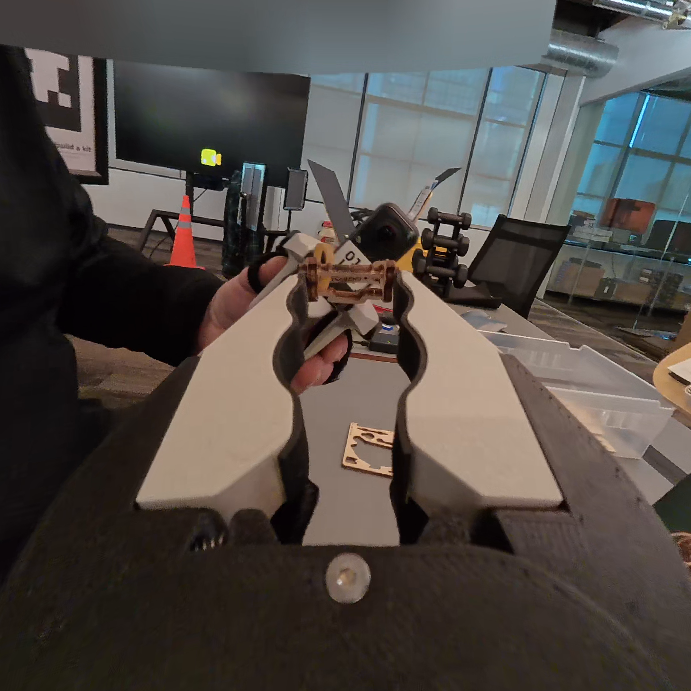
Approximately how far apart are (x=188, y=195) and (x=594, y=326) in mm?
4397

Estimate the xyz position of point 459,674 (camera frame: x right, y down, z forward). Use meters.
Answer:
(0.013, 0.035, 0.045)

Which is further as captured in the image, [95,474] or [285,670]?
[95,474]

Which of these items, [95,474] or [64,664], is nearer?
[64,664]

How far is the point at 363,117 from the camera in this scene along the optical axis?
4.62 meters

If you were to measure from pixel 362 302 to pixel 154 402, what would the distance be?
0.08m

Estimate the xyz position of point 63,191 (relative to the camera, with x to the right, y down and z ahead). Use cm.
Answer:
(-23.0, -12.8, 30.6)

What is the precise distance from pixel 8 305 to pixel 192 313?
12.5 cm

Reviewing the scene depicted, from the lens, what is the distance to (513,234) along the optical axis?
5.790 ft

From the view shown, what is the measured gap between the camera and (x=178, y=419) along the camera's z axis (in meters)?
0.08

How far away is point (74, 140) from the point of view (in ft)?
2.19

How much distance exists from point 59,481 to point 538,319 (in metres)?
4.38

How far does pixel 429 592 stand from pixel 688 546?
1.179ft

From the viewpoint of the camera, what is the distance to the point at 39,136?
269mm

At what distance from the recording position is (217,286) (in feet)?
1.15

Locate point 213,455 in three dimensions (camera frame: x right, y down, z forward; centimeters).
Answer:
(-2.4, 1.9, 7.2)

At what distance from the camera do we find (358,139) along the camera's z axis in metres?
4.71

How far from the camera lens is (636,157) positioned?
4609 mm

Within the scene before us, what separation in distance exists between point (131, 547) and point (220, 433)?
0.02m

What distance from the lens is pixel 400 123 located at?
4.65 metres
